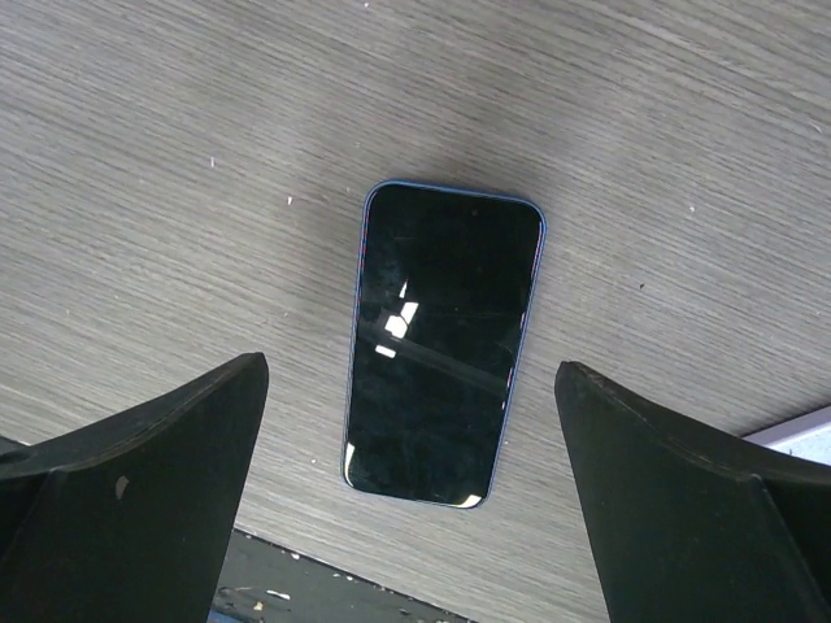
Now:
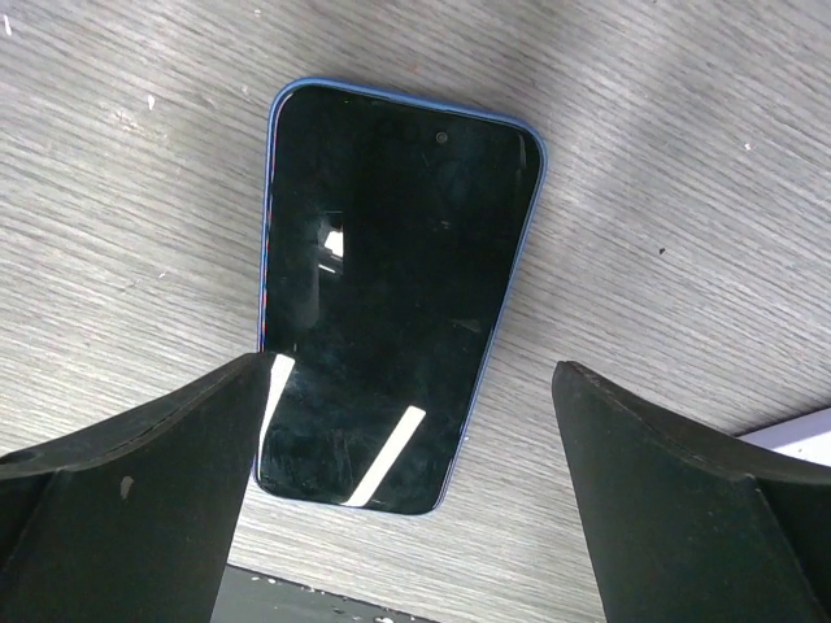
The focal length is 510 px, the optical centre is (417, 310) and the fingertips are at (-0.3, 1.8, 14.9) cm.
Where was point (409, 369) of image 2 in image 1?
[458, 379]
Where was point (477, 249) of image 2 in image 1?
[501, 287]
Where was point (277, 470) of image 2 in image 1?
[359, 466]
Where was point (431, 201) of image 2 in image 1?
[469, 255]
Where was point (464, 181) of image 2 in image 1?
[490, 240]
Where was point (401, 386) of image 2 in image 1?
[452, 393]
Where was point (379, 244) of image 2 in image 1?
[434, 286]
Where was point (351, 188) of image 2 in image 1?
[415, 248]
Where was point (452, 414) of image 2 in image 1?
[492, 416]
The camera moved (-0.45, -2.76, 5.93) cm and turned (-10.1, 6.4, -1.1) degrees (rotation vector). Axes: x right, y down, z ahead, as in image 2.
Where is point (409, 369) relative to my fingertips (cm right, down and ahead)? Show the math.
Match in image 1: (458, 379)
Lens distortion: small
Corrected for the turn = (458, 379) rotated by (10.1, -6.4, 1.1) degrees = (400, 289)
Parallax in y = 289 - 369 = -80 px
Pixels from centre = 289 - 310 = -21 px
Depth = (focal length · move down - pixels from centre · move ahead) / parallax = (510 · (-2.76) - (-21) · 5.93) / (-80) = (-1407.6 - (-124.53)) / (-80) = -1283.07 / (-80) = 16.0 cm
Right of the camera = (x - centre x) · depth / focal length = (409 - 417) · 16.0 / 510 = -0.3 cm
Down from the camera = (y - centre y) · depth / focal length = (369 - 310) · 16.0 / 510 = 1.9 cm
Offset = (right, down, depth) - fingertips = (-0.3, 1.9, 16.0) - (-0.3, 1.8, 14.9) = (0.0, 0.1, 1.1) cm
If I closed now, would that point be between the fingertips? maybe
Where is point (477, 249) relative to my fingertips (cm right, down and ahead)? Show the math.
Match in image 1: (501, 287)
Lens distortion: small
Corrected for the turn = (501, 287) rotated by (10.1, -6.4, 1.1) degrees = (446, 197)
Parallax in y = 197 - 249 = -52 px
Pixels from centre = 197 - 310 = -113 px
Depth = (focal length · move down - pixels from centre · move ahead) / parallax = (510 · (-2.76) - (-113) · 5.93) / (-52) = (-1407.6 - (-670.09)) / (-52) = -737.51 / (-52) = 14.2 cm
Right of the camera = (x - centre x) · depth / focal length = (477 - 417) · 14.2 / 510 = 1.7 cm
Down from the camera = (y - centre y) · depth / focal length = (249 - 310) · 14.2 / 510 = -1.7 cm
Offset = (right, down, depth) - fingertips = (1.7, -1.7, 14.2) - (-0.3, 1.8, 14.9) = (2.0, -3.5, -0.7) cm
If I closed now, would that point be between the fingertips? no
